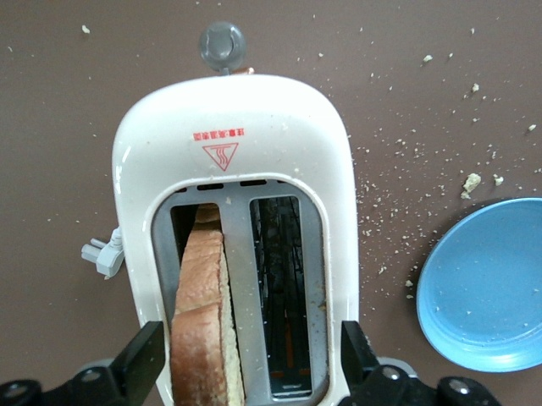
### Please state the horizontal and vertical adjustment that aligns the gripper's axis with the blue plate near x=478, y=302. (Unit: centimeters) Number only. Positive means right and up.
[23.6, -6.0]

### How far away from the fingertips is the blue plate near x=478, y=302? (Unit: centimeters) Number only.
31.0

